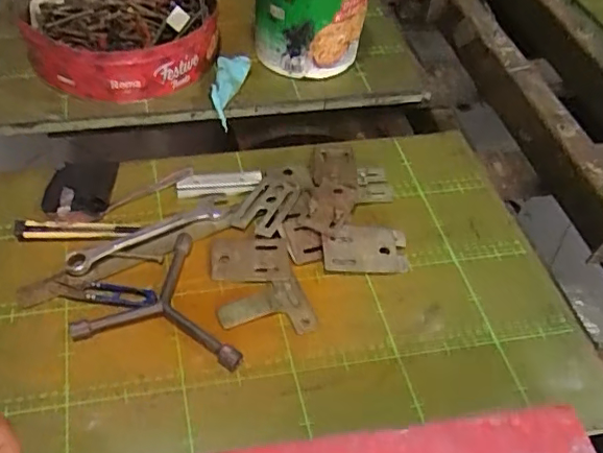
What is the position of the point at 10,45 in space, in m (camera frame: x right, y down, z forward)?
(-0.413, -0.257, 0.816)

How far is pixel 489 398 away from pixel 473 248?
0.578 feet

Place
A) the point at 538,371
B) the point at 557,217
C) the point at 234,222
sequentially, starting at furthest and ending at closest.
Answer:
1. the point at 557,217
2. the point at 234,222
3. the point at 538,371

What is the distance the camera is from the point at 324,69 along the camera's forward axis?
81.8 cm

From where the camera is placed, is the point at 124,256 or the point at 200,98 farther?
the point at 200,98

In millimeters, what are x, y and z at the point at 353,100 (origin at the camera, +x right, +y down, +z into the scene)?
(69, -171, 824)

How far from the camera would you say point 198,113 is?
0.765 metres

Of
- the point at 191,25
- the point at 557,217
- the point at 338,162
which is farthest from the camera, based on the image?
the point at 557,217

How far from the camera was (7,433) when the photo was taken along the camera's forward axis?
36.2cm

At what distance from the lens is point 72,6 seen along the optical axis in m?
0.848

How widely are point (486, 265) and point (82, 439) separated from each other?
0.447 meters

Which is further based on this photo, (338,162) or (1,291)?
(338,162)

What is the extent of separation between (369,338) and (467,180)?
0.881 feet

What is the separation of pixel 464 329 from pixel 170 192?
34.7 cm

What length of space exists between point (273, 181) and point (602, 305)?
25.93 inches

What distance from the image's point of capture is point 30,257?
1.921 feet

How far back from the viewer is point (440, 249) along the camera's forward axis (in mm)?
654

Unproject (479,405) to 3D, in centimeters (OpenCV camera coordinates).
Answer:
(16.3, 16.5, 54.8)

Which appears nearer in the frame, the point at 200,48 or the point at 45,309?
the point at 45,309

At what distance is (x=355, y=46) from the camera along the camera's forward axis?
0.816 meters

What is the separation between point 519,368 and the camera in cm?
57.5

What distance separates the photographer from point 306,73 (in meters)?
0.824

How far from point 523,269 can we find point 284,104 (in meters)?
0.375
